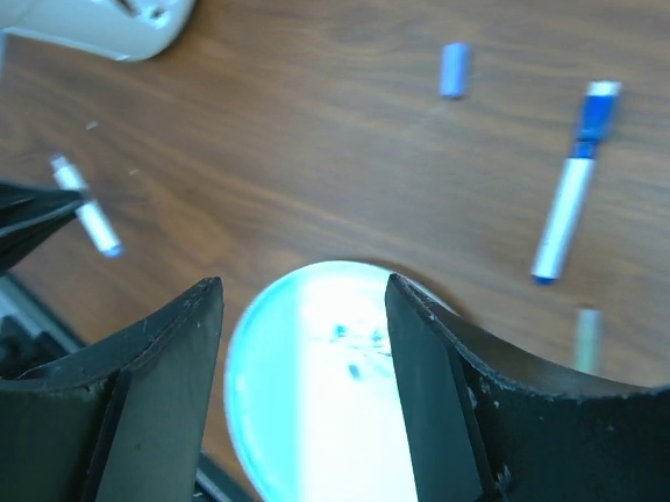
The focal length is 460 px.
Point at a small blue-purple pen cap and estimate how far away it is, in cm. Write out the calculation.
Position in the image: (456, 54)
Opposite edges: (452, 98), (456, 43)
Apparent size = √((456 - 452)² + (98 - 43)²) = 55 px
Actual size ≈ 3.3 cm
Depth = focal length × actual size / apparent size = 460 × 3.3 / 55 = 27.6 cm
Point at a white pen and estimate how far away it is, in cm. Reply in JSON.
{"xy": [97, 226], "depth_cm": 38.1}
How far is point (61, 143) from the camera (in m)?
0.513
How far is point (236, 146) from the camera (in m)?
0.377
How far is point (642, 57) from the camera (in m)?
0.234
